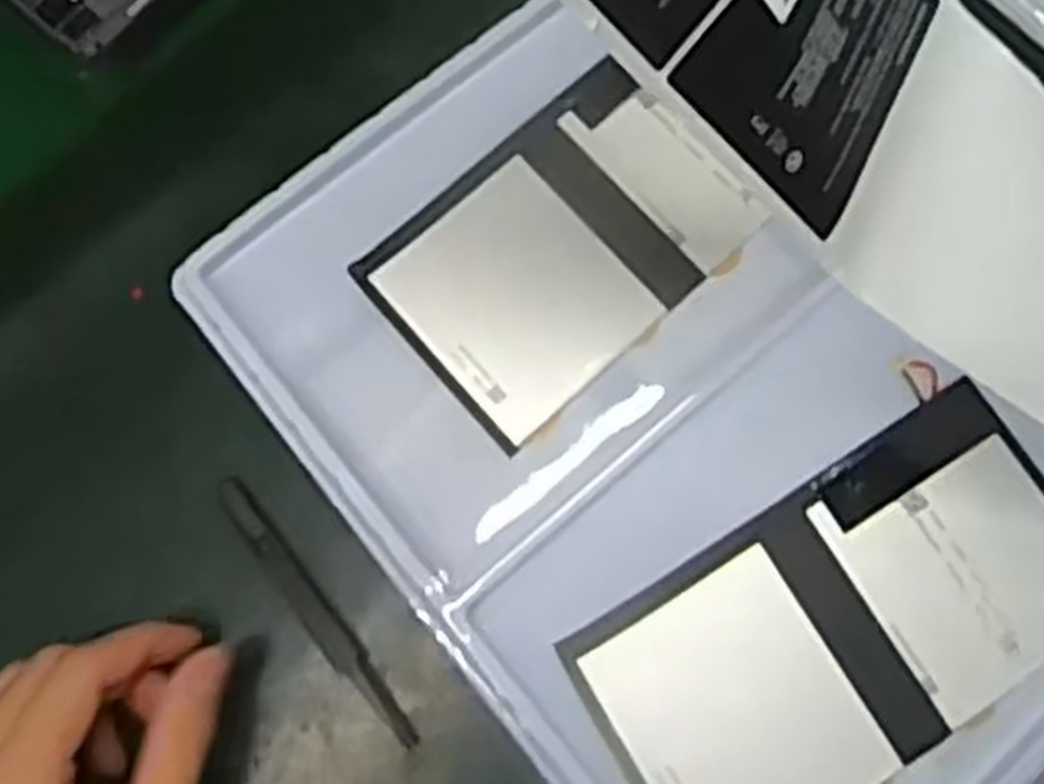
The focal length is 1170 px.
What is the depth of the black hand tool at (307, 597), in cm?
41.7
